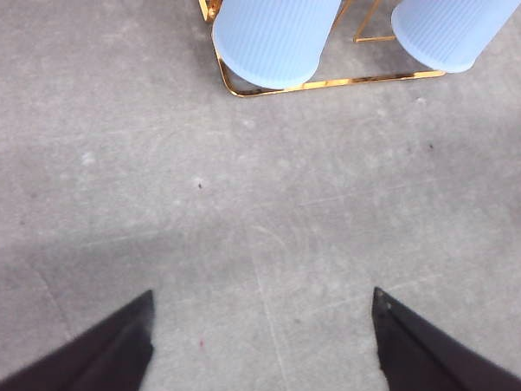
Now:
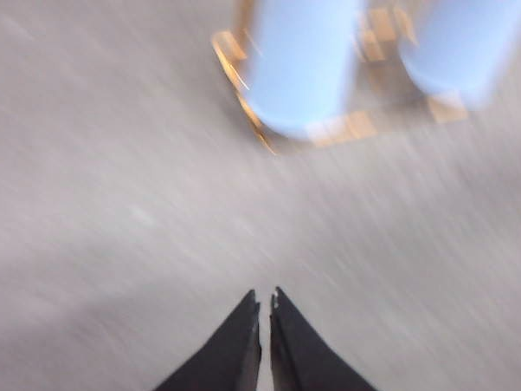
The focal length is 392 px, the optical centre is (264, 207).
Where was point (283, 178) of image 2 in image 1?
[243, 121]
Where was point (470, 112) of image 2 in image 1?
[449, 73]
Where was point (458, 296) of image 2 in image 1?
[396, 264]
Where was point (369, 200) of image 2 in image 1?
[329, 157]
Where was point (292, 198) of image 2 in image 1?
[250, 145]
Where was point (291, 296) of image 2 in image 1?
[233, 248]
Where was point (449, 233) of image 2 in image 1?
[401, 200]
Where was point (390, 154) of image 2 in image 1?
[360, 109]
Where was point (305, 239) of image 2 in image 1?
[257, 191]
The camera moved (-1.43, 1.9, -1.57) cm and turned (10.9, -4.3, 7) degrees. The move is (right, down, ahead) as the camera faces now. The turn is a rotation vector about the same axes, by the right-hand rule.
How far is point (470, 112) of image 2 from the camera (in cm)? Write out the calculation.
Match in image 1: (449, 73)
Lens distortion: small
Without the rotation = (449, 73) rotated by (-10.9, 4.3, -7) degrees = (462, 126)
Parallax in y = 126 - 112 = 14 px
Pixels from centre = 126 - 207 = -81 px
Depth = (focal length * move down - pixels from centre * move ahead) / parallax = (392 * 1.9 - (-81) * (-1.57)) / 14 = (744.8 - 127.17) / 14 = 617.63 / 14 = 44.1 cm
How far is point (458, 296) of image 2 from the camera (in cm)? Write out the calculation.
Match in image 1: (396, 264)
Lens distortion: small
Without the rotation = (396, 264) rotated by (-10.9, 4.3, -7) degrees = (448, 326)
Parallax in y = 326 - 296 = 30 px
Pixels from centre = 326 - 207 = 119 px
Depth = (focal length * move down - pixels from centre * move ahead) / parallax = (392 * 1.9 - 119 * (-1.57)) / 30 = (744.8 - (-186.83)) / 30 = 931.63 / 30 = 31.1 cm
